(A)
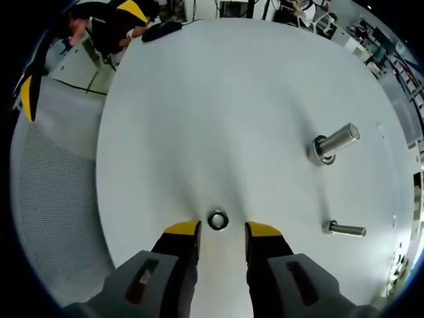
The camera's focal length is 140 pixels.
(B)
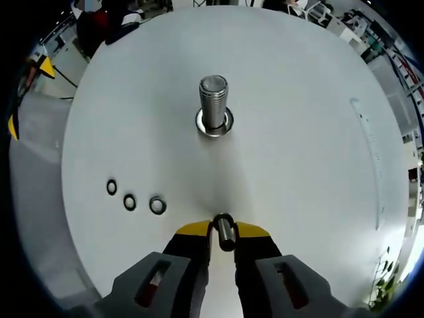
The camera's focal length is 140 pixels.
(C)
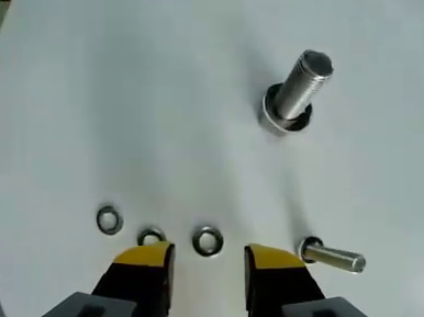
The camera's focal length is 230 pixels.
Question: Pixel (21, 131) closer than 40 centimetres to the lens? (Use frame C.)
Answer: yes

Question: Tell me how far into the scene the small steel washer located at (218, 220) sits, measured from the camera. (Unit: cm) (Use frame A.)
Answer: approx. 12.4 centimetres

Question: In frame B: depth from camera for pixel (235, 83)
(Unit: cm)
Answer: approx. 15.8 centimetres

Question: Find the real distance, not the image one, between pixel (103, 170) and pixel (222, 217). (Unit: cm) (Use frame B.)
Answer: approx. 15.4 centimetres

